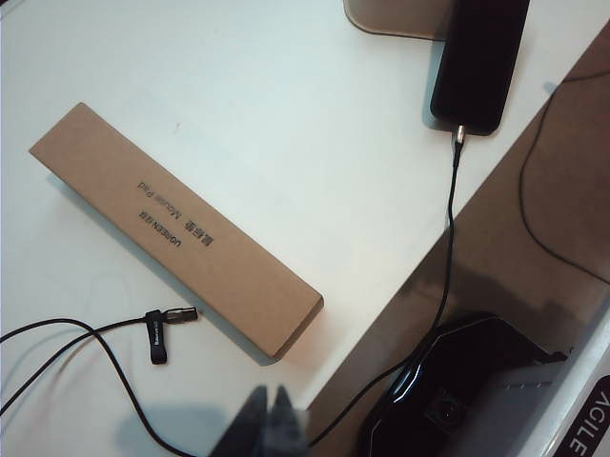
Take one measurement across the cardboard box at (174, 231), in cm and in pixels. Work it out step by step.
True size ≈ 6.4 cm
Edges: (153, 256), (202, 199)
Apparent size = sqrt((202 - 153)^2 + (256 - 199)^2) = 75 px
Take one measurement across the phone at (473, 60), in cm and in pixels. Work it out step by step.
True size ≈ 8.1 cm
Edges: (443, 53), (513, 70)
Apparent size = sqrt((513 - 443)^2 + (70 - 53)^2) = 72 px
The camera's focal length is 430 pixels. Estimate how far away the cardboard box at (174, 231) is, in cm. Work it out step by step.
Distance = focal length * true size / apparent size = 430 * 6.4 / 75 = 36.7 cm
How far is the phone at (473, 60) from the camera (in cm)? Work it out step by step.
Distance = focal length * true size / apparent size = 430 * 8.1 / 72 = 48.4 cm
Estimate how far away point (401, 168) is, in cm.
46.7
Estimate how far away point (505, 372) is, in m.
0.932
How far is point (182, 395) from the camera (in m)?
0.402
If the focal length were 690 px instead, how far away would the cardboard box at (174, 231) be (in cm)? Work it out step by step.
Distance = focal length * true size / apparent size = 690 * 6.4 / 75 = 58.9 cm
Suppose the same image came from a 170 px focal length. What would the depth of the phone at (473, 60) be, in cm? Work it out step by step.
Distance = focal length * true size / apparent size = 170 * 8.1 / 72 = 19.1 cm
